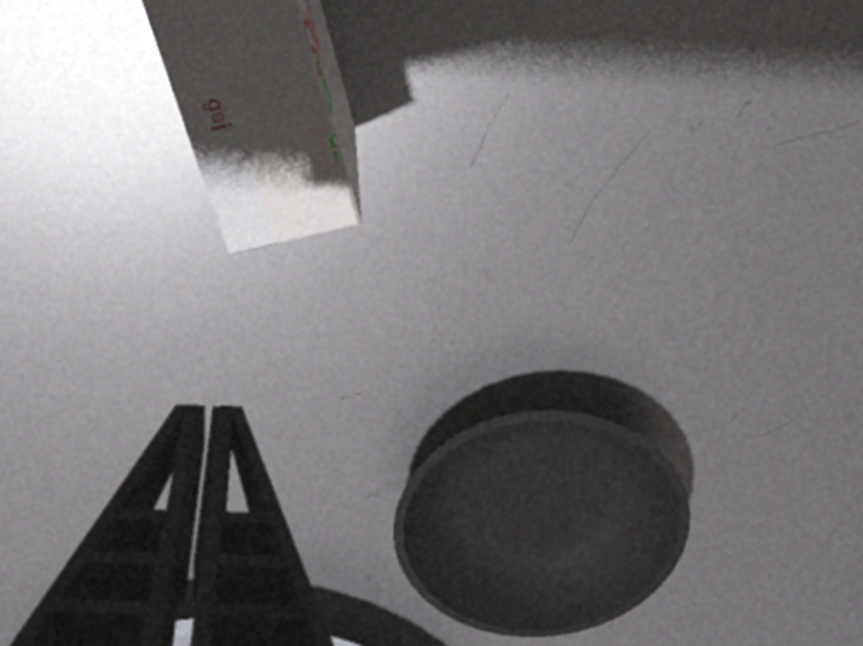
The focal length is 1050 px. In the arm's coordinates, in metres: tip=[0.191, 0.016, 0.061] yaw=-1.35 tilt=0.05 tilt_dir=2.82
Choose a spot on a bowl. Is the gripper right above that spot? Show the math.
Bowl: at (541, 523)
Going straight down, the gripper lands at: (242, 214)
Offset right in the picture ≈ 0.092 m
Offset up in the picture ≈ -0.130 m
Picture right, in the arm's axes = (cos(yaw), sin(yaw)) = (cos(-1.35), sin(-1.35)) = (0.219, -0.976)
Picture up, in the arm's axes = (-sin(yaw), cos(yaw)) = (0.976, 0.219)
Move = offset right * picture right + offset up * picture up = 0.092 * (0.219, -0.976) + (-0.130) * (0.976, 0.219) = (-0.107, -0.118) m
Goal = tip + move = (0.191, 0.016) + (-0.107, -0.118) = (0.084, -0.102) m
Distance to move = sqrt((-0.107)^2 + (-0.118)^2) = 0.159 m
Lined up (within 0.02 m)? 0.159 >= 0.02, so no
